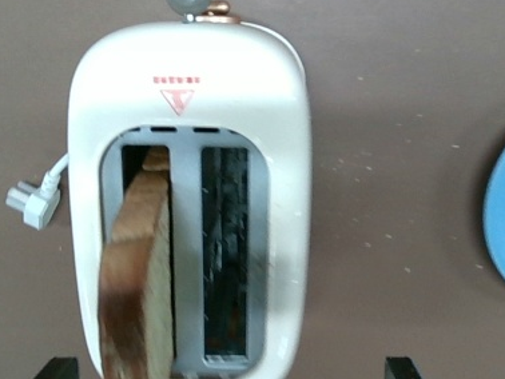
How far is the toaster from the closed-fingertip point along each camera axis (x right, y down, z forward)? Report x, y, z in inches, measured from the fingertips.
-0.7, -4.1, 3.6
